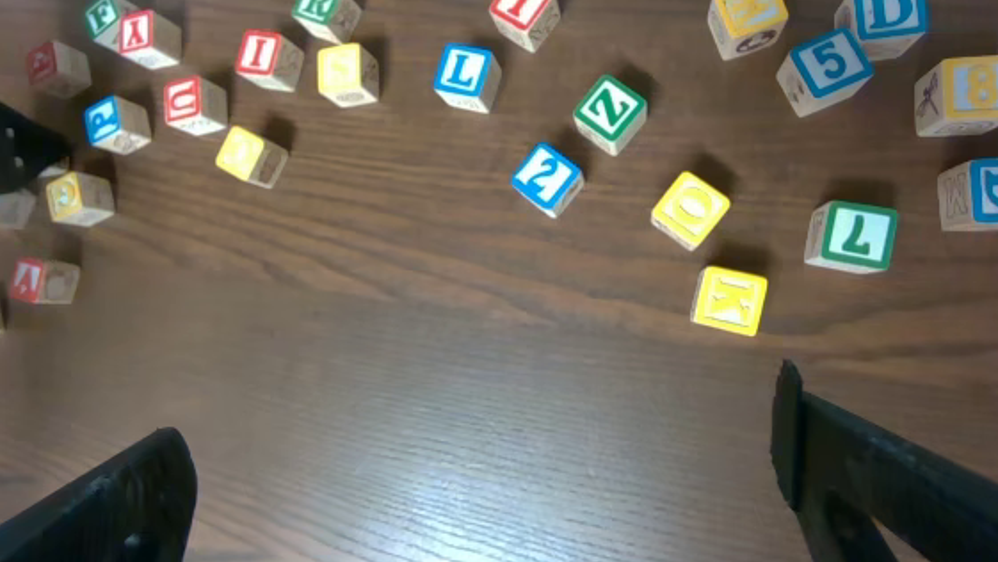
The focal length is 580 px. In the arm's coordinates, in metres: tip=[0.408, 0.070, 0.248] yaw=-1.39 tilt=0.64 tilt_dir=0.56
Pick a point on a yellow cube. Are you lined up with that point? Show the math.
Yellow cube: at (728, 303)
Where the gripper would land if lowered vertically: (583, 373)
Gap right in the image ≈ 0.077 m
Gap up in the image ≈ 0.038 m
Image right, in the arm's axes = (cos(yaw), sin(yaw)) = (cos(-1.39), sin(-1.39)) = (0.180, -0.984)
Image up, in the arm's axes = (-sin(yaw), cos(yaw)) = (0.984, 0.180)
Move = gap right · image right + gap up · image up = 0.077 · (0.180, -0.984) + 0.038 · (0.984, 0.180) = (0.051, -0.069) m
Goal = tip + move = (0.408, 0.070) + (0.051, -0.069) = (0.459, 0.001) m
Distance to move = √(0.051² + (-0.069)²) = 0.086 m
Lined up (within 0.02 m)? 0.086 ≥ 0.02, so no
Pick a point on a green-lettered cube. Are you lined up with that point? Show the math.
Green-lettered cube: at (851, 239)
Where the gripper would land if lowered vertically: (583, 373)
Gap right in the image ≈ 0.134 m
Gap up in the image ≈ 0.068 m
Image right, in the arm's axes = (cos(yaw), sin(yaw)) = (cos(-1.39), sin(-1.39)) = (0.180, -0.984)
Image up, in the arm's axes = (-sin(yaw), cos(yaw)) = (0.984, 0.180)
Move = gap right · image right + gap up · image up = 0.134 · (0.180, -0.984) + 0.068 · (0.984, 0.180) = (0.091, -0.120) m
Goal = tip + move = (0.408, 0.070) + (0.091, -0.120) = (0.499, -0.050) m
Distance to move = √(0.091² + (-0.120)²) = 0.151 m
Lined up (within 0.02 m)? 0.151 ≥ 0.02, so no
